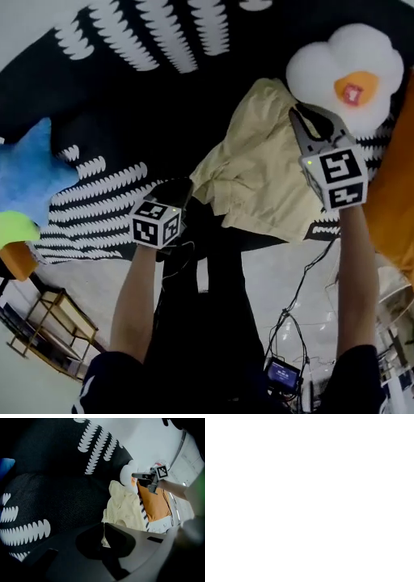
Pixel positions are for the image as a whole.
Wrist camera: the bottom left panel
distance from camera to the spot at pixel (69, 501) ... 0.136 metres
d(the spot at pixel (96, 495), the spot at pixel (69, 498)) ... 0.106 metres
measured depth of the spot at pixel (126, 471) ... 0.300 metres
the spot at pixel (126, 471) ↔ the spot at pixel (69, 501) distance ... 0.384 metres
